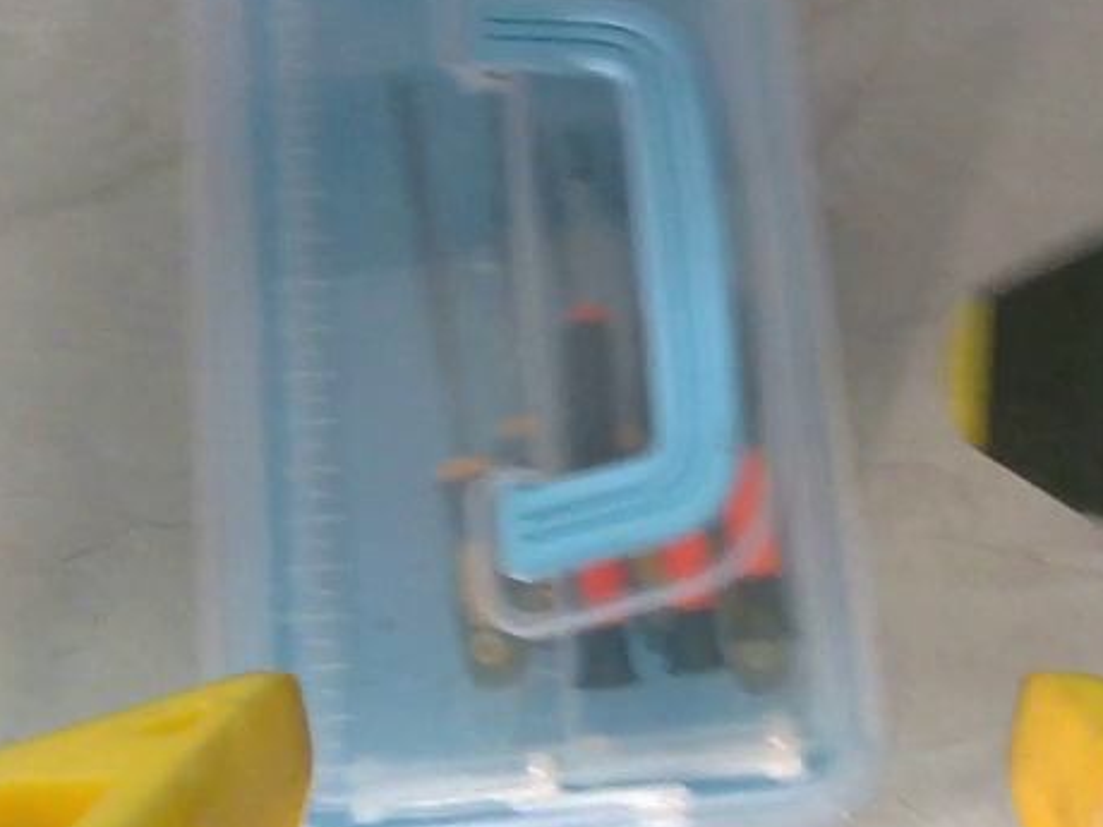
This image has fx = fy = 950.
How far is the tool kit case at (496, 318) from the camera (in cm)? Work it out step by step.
Real size ≈ 22.1 cm
Opposite edges: (194, 356), (822, 279)
Size in the image = √((822 − 194)² + (356 − 279)²) = 633 px
Depth = focal length × real size / size in the image = 950 × 22.1 / 633 = 33.2 cm
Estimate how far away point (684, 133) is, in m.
0.21
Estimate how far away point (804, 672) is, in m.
0.31
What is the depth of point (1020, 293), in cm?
20.3
